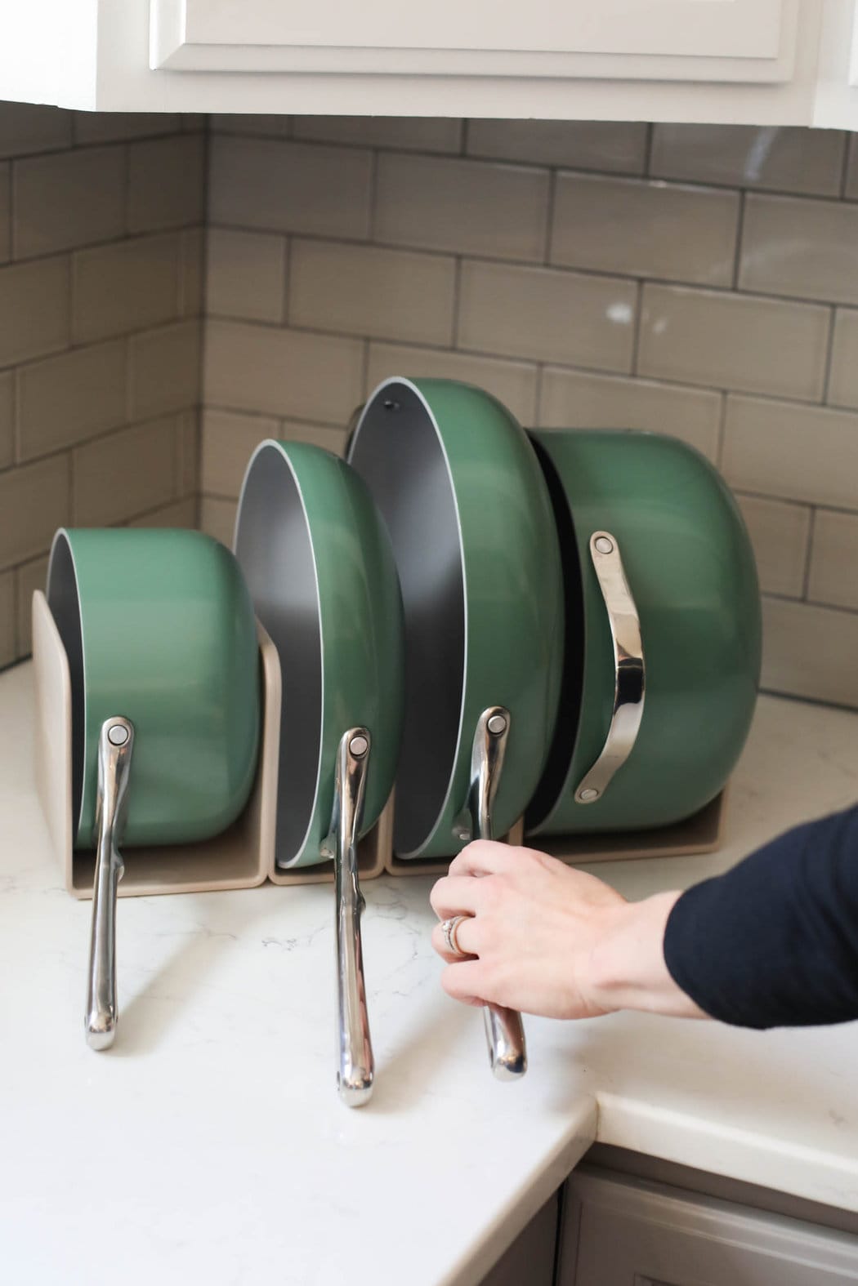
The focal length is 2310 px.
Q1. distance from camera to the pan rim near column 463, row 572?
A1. Around 1.25 meters

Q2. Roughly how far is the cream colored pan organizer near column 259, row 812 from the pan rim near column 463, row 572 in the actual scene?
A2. Around 0.19 meters

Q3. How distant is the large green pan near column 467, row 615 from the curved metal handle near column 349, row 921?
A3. Around 0.18 meters

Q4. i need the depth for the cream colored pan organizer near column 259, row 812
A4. Around 1.32 meters

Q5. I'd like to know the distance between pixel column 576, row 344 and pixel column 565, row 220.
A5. Around 0.09 meters

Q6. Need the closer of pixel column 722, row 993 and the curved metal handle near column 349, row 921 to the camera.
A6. Pixel column 722, row 993

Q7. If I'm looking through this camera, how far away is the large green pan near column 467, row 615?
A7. Around 1.25 meters

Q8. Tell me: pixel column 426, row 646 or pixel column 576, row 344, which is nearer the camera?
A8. Pixel column 426, row 646

